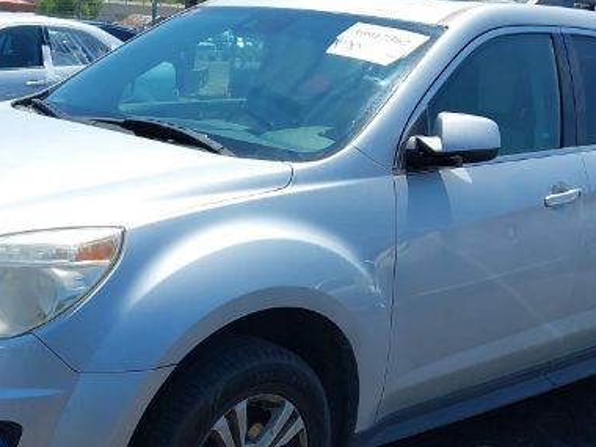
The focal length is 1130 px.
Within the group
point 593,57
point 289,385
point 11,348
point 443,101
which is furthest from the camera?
point 593,57

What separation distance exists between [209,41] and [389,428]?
1701 millimetres

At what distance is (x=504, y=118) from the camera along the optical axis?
4413mm

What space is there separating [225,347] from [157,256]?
37 centimetres

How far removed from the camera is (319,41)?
4.23 meters

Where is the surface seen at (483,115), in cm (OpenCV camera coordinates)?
(69, -40, 430)

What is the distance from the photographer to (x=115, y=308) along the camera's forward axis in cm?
291

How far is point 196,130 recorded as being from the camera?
12.7ft

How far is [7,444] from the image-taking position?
9.27 feet

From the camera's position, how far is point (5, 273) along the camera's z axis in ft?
9.48

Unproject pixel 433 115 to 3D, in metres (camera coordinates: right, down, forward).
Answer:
(0.47, -0.37, 4.02)

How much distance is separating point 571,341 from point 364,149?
157 centimetres

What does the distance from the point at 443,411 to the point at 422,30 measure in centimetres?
140

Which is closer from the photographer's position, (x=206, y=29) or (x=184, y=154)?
(x=184, y=154)

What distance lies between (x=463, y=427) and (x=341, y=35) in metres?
1.97

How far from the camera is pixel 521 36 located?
454 cm

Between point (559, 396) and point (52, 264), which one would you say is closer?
point (52, 264)

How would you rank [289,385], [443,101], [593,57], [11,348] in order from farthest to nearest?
[593,57]
[443,101]
[289,385]
[11,348]

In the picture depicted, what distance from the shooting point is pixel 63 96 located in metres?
4.50

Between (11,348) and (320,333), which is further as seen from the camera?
(320,333)

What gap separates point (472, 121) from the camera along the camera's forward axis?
12.5 feet

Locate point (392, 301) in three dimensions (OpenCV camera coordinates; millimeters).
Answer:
(310, 259, 3723)

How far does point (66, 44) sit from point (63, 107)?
7.34 meters
